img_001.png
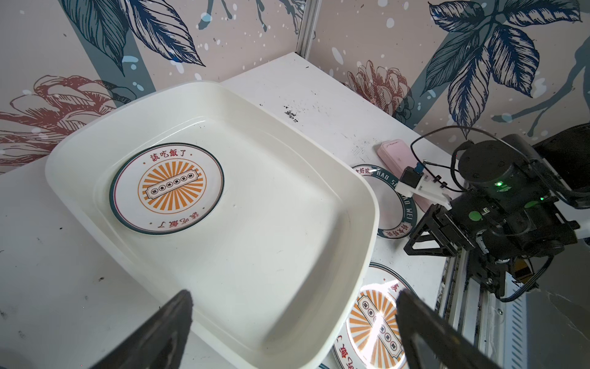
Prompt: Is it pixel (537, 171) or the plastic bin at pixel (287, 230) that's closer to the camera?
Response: pixel (537, 171)

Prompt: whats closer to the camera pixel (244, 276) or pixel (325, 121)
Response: pixel (244, 276)

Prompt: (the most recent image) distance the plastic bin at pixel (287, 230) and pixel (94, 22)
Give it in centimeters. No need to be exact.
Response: 47 centimeters

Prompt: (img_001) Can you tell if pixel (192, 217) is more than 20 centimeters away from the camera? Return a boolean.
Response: true

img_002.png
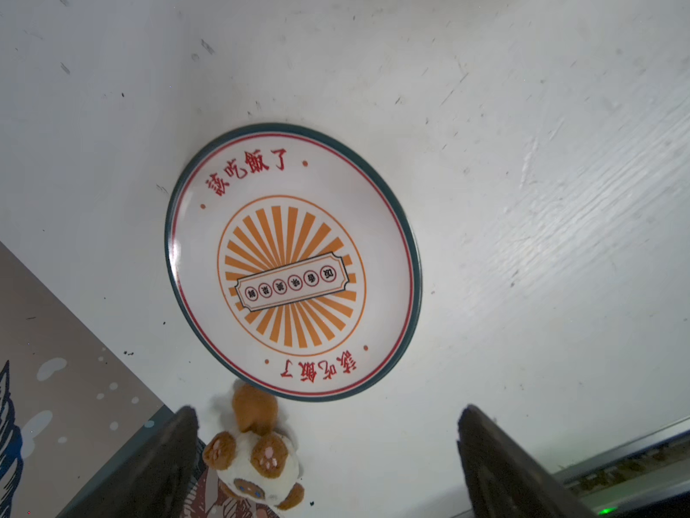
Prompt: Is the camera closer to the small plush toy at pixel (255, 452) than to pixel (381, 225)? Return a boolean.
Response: false

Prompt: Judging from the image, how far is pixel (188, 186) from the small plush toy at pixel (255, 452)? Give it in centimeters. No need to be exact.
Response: 19 centimeters

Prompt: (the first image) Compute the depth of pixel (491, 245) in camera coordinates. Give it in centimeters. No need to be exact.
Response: 45 centimeters

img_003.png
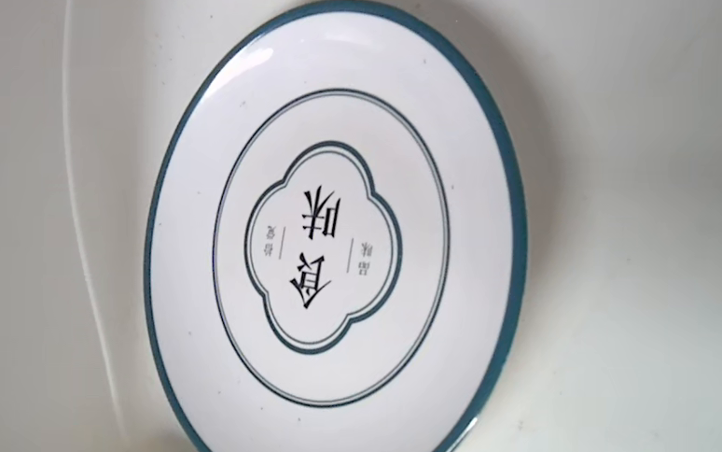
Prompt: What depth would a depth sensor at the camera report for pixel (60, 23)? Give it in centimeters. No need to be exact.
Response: 29 centimeters

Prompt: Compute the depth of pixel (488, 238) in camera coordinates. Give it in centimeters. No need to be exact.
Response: 20 centimeters

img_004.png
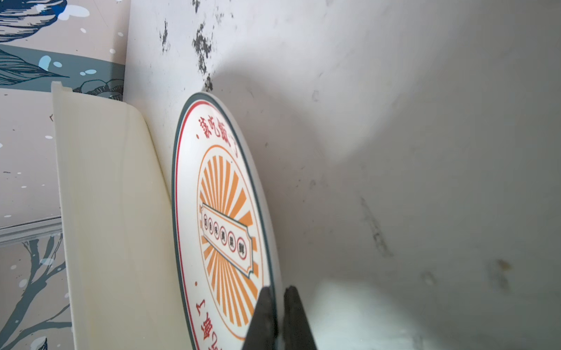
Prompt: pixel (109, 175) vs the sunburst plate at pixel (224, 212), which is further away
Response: pixel (109, 175)

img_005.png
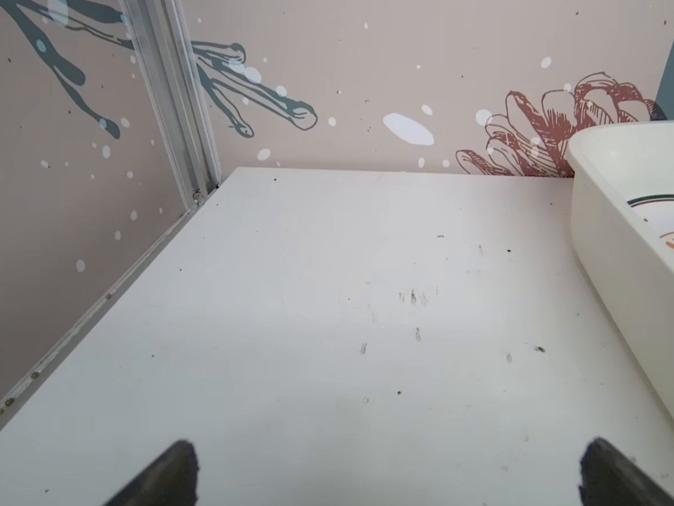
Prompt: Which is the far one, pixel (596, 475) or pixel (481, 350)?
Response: pixel (481, 350)

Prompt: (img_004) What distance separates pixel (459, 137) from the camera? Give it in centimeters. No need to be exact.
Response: 6 centimeters

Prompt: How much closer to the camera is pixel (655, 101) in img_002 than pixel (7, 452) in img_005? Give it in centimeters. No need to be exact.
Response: 11 centimeters

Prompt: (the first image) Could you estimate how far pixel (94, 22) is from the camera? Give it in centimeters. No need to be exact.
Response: 35 centimeters

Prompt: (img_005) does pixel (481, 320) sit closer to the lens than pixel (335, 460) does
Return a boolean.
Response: false

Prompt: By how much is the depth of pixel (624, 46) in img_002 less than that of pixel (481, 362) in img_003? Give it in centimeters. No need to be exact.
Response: 6 centimeters

